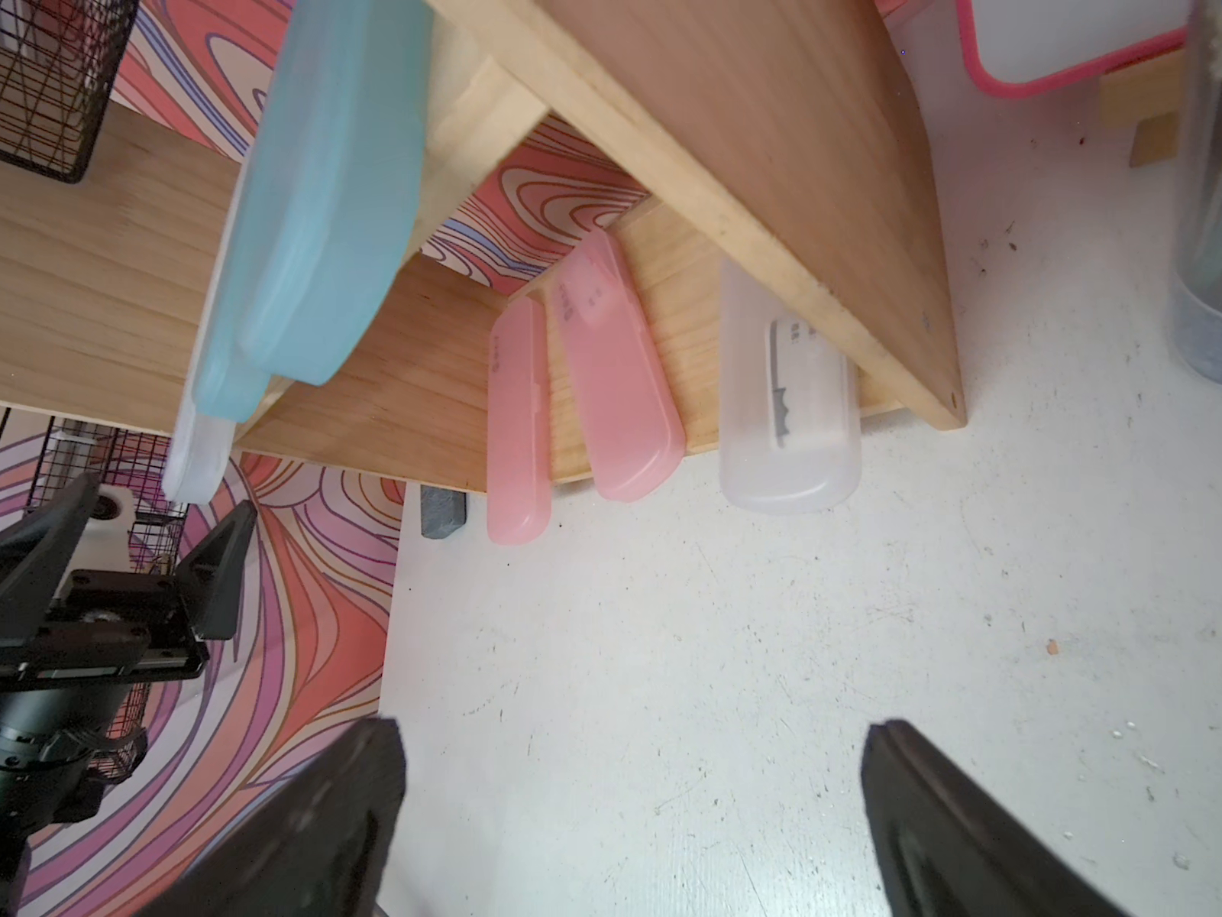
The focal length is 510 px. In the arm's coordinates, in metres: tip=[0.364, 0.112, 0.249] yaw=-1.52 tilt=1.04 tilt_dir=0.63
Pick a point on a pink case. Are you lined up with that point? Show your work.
Pink case: pixel (622, 393)
Going straight down, the gripper lands at: (966, 691)
Offset right in the image ~ -0.164 m
Offset up in the image ~ 0.180 m
Image right, in the arm's axes = (cos(yaw), sin(yaw)) = (cos(-1.52), sin(-1.52)) = (0.051, -0.999)
Image up, in the arm's axes = (-sin(yaw), cos(yaw)) = (0.999, 0.051)
Move = offset right * image right + offset up * image up = -0.164 * (0.051, -0.999) + 0.180 * (0.999, 0.051) = (0.171, 0.173) m
Goal = tip + move = (0.364, 0.112) + (0.171, 0.173) = (0.535, 0.285) m
Length of the move = sqrt(0.171**2 + 0.173**2) = 0.243 m
Lined up (within 0.02 m)? 0.243 >= 0.02, so no
